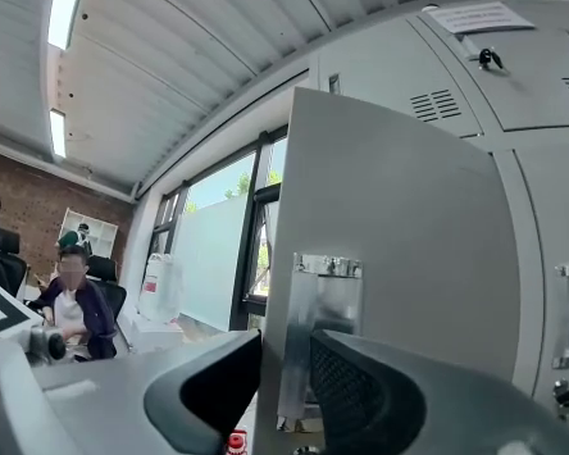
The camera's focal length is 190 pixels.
Let me check the distance from the spot at (228, 124) to the latch plate at pixel (304, 341). Report lengths in inches. No need to be exact. Say it as you would aloud.
seventy-eight inches
